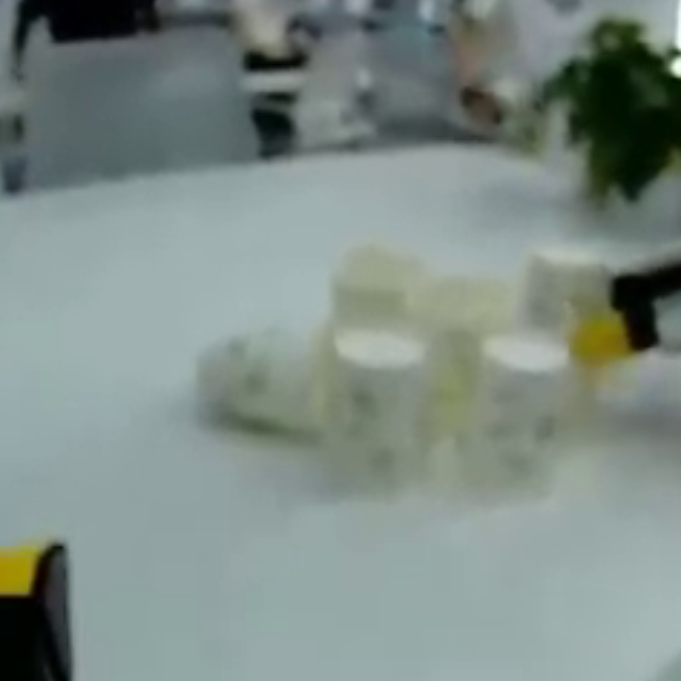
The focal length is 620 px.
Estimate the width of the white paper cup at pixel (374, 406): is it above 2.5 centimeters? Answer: yes
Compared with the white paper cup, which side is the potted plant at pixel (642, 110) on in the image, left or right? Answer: right
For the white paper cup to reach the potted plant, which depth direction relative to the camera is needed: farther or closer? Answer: farther
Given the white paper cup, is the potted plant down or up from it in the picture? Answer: up
